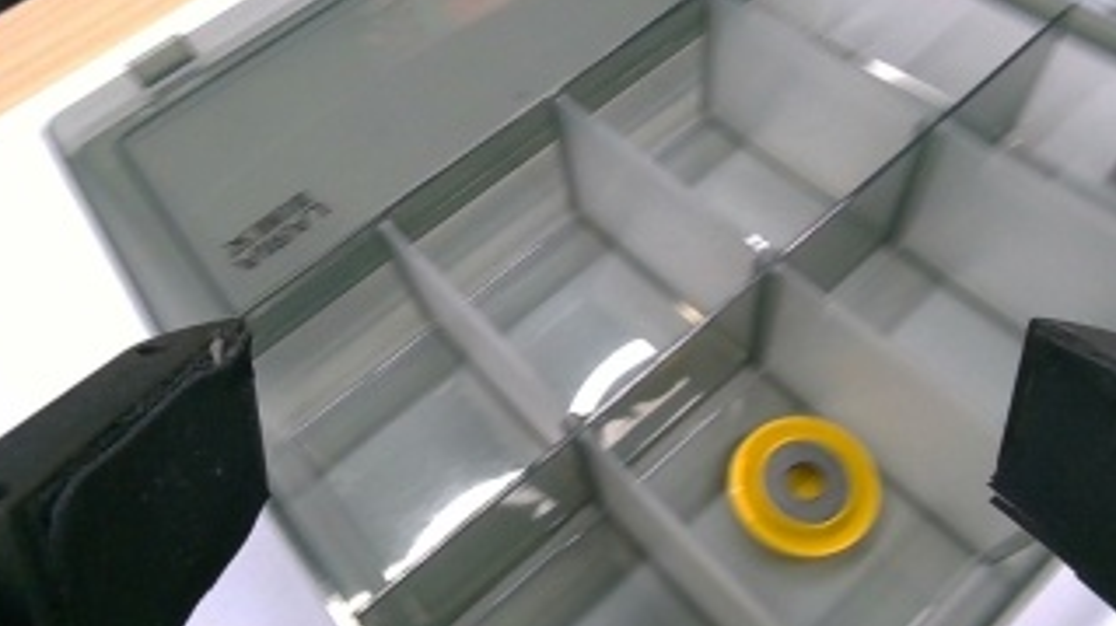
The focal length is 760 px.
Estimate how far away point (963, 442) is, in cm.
13.1
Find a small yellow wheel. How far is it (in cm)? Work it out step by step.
Position in the image: (802, 473)
Edges: (729, 487), (879, 487)
Size in the image = 879 − 729 = 150 px
Real size ≈ 3.0 cm
Depth = focal length × real size ÷ size in the image = 760 × 3.0 ÷ 150 = 15.2 cm
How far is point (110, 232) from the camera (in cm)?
22.3
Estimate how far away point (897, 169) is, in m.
0.154
